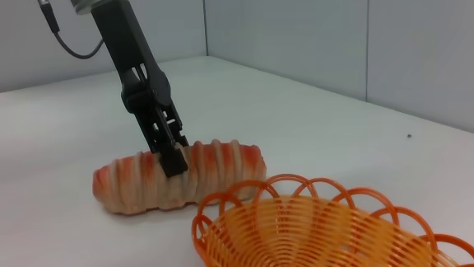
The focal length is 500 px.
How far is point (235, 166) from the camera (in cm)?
41.1
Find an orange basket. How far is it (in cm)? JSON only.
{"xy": [295, 229], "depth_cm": 33.6}
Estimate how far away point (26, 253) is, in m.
0.36
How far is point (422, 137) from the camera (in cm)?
52.9
